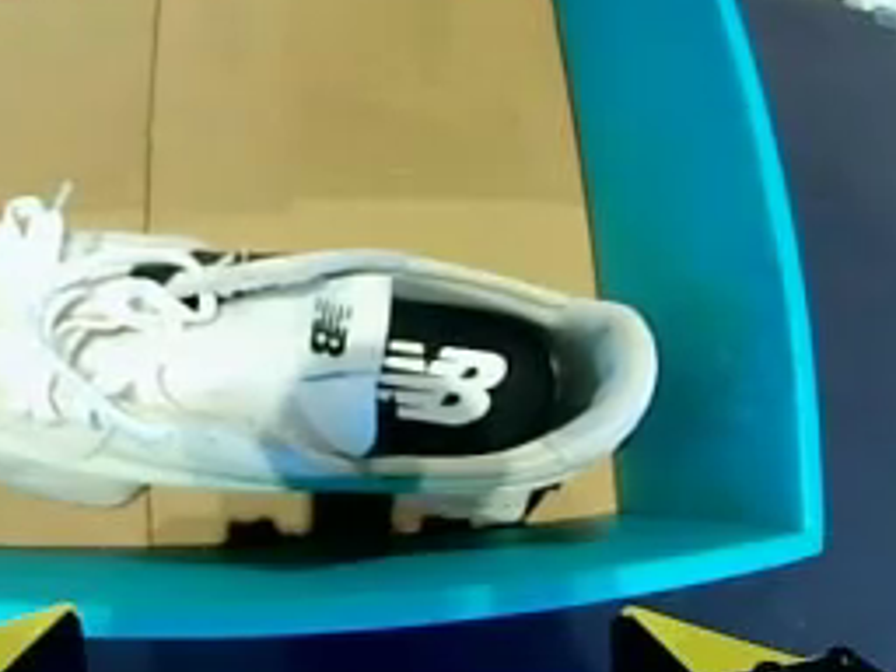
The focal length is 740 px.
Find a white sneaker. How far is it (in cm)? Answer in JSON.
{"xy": [96, 369], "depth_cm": 22.4}
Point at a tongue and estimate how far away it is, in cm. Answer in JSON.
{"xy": [281, 365], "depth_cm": 21.0}
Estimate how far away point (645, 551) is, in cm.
20.3
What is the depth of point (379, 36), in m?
0.347
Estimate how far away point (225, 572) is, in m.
0.226
